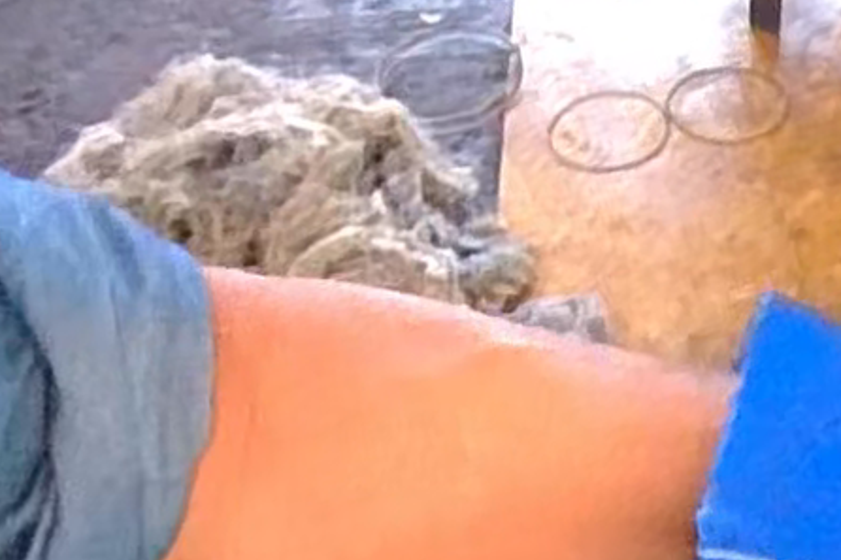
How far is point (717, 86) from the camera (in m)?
1.302
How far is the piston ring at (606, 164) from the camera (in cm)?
129.9
